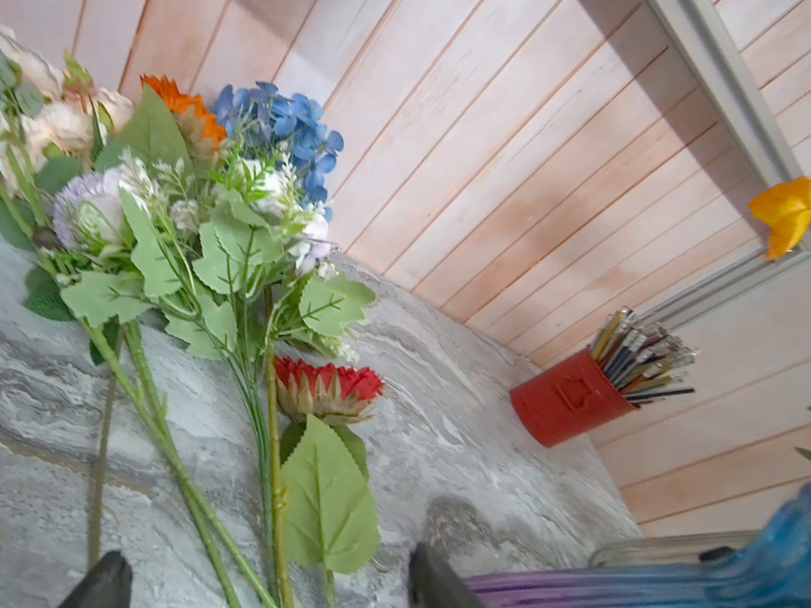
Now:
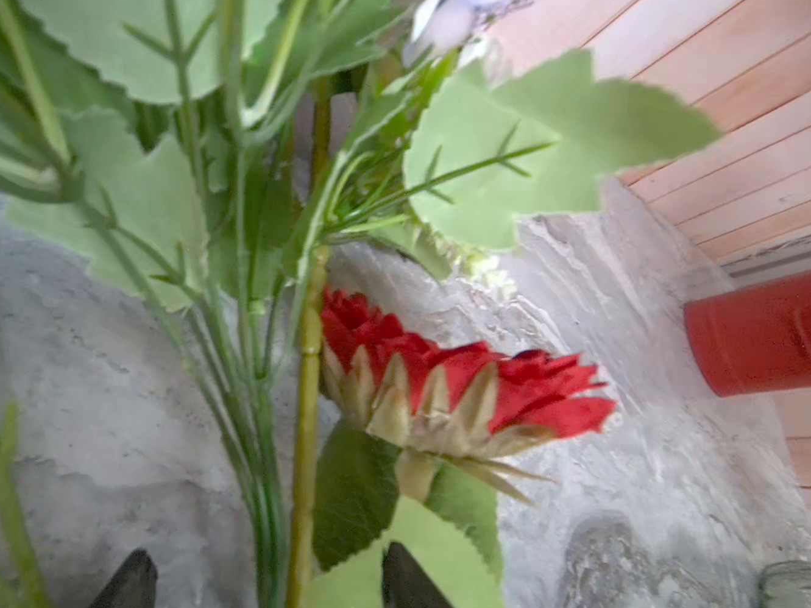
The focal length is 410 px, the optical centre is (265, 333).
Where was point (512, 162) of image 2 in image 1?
[334, 305]
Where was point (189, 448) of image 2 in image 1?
[223, 425]
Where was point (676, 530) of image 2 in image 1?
[512, 517]
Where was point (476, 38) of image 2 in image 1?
[322, 265]
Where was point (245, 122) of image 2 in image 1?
[246, 297]
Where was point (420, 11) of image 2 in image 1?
[297, 261]
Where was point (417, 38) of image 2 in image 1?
[298, 268]
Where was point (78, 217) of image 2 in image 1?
[194, 326]
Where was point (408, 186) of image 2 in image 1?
[302, 315]
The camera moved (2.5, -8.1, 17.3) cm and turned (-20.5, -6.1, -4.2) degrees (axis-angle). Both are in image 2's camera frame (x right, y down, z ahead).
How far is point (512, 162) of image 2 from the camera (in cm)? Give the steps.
Match in image 1: (334, 305)
Lens distortion: small, but non-square pixels can throw off triangulation
Depth: about 10.7 cm
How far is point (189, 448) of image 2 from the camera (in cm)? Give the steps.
Match in image 1: (223, 425)
Lens distortion: small, but non-square pixels can throw off triangulation
Depth: about 12.9 cm
